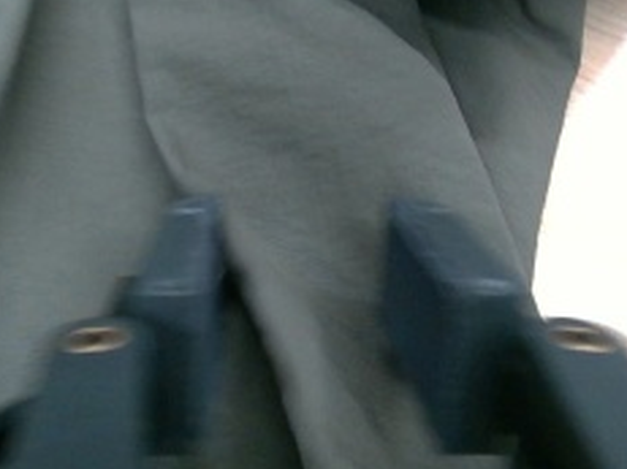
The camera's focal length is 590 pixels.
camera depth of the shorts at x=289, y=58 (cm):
13
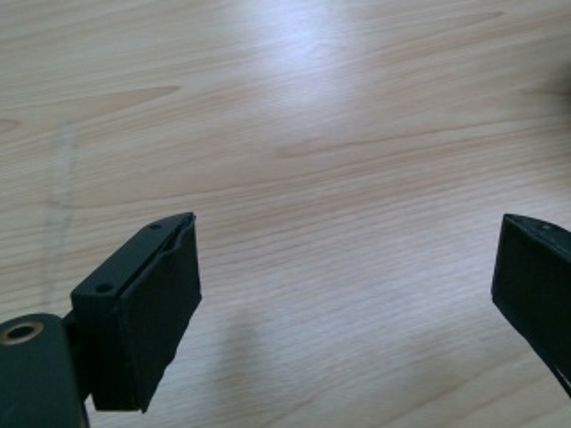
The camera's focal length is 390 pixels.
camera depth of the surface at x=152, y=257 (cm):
8
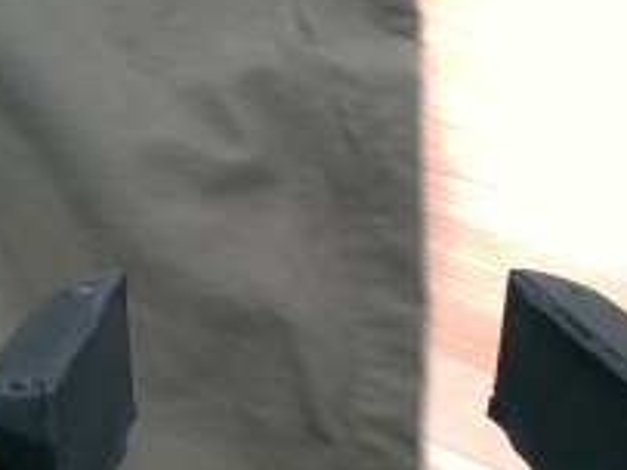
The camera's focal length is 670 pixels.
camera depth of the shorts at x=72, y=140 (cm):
20
